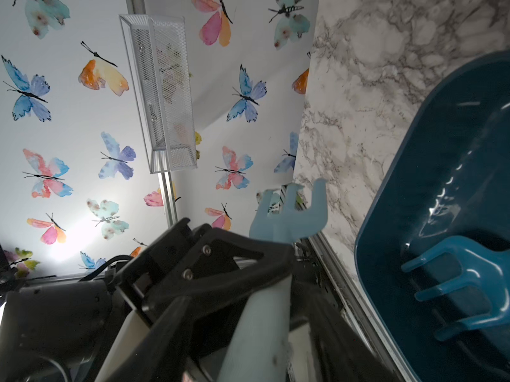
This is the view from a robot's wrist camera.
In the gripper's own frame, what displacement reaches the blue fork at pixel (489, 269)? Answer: 8.0 in right, 1.9 in down, 2.9 in forward
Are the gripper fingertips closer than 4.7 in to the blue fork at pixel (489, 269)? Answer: Nope
